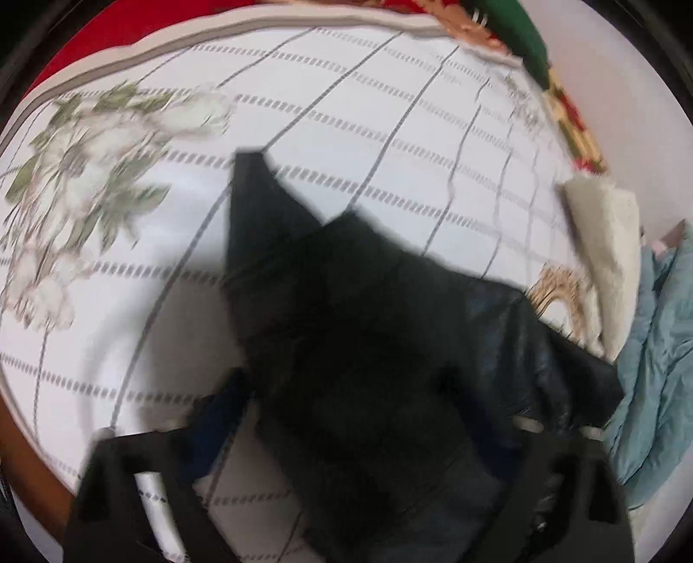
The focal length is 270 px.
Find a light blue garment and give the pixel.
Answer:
[659,347]

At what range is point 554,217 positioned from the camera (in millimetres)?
258

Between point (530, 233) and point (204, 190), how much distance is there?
285mm

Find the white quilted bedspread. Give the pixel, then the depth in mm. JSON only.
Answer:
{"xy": [390, 108], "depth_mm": 165}

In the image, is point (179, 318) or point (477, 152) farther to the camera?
point (477, 152)

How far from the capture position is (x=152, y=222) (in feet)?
0.344

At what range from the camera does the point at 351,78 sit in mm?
155

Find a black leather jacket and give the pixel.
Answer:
(367, 347)

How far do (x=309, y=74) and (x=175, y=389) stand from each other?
0.719ft

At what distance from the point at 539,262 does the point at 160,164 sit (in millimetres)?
331

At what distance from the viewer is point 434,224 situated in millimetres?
172

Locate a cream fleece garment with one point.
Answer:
(607, 241)

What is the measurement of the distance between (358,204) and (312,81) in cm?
10.3

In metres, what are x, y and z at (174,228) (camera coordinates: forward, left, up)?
(0.110, 0.089, 0.032)

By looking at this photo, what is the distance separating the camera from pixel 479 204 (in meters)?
0.193

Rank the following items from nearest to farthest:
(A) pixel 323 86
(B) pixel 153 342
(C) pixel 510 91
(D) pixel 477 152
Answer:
(B) pixel 153 342, (A) pixel 323 86, (D) pixel 477 152, (C) pixel 510 91

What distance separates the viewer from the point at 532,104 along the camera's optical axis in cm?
29.2

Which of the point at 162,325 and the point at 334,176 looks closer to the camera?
the point at 162,325

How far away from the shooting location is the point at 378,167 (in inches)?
6.25

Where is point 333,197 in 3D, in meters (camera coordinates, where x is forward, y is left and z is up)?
(0.148, 0.010, 0.055)

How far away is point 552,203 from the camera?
0.851 ft
